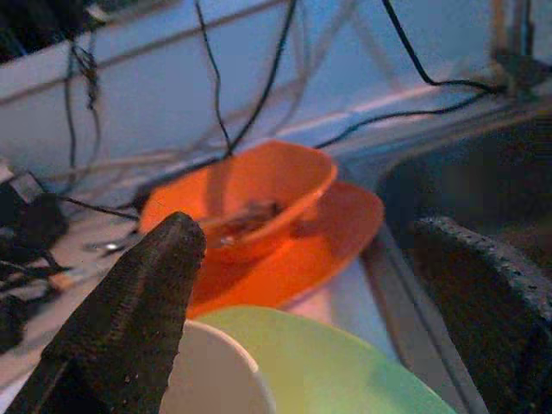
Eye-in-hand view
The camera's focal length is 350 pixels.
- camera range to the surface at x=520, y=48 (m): 0.428
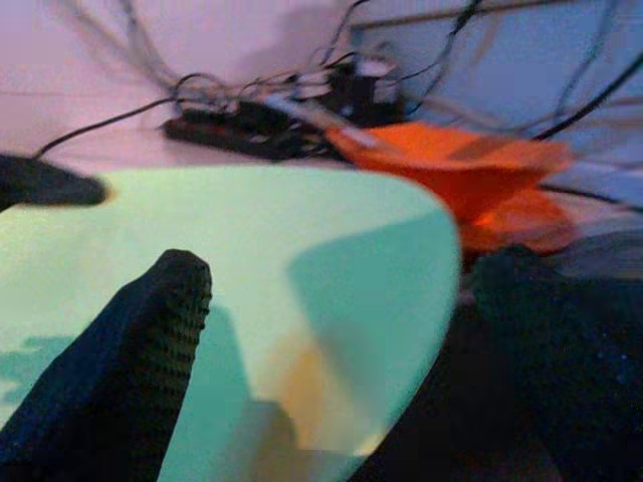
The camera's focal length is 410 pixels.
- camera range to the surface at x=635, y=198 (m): 0.401
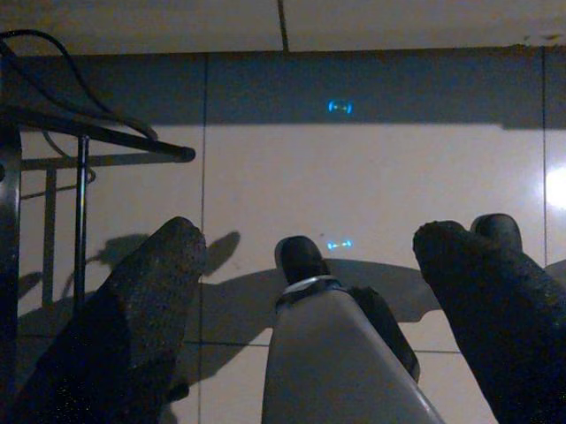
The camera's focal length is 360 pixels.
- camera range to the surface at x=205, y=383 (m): 0.637
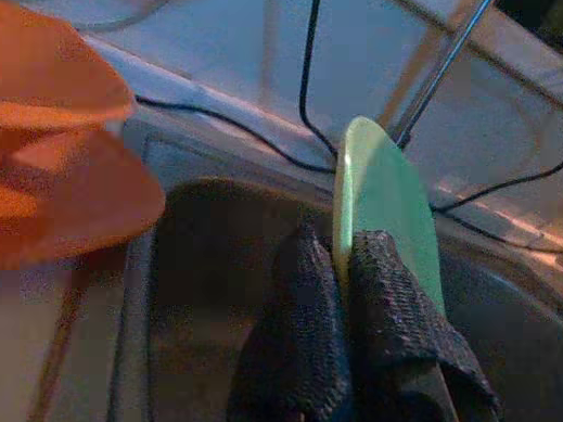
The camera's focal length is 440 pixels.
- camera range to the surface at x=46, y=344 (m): 0.172
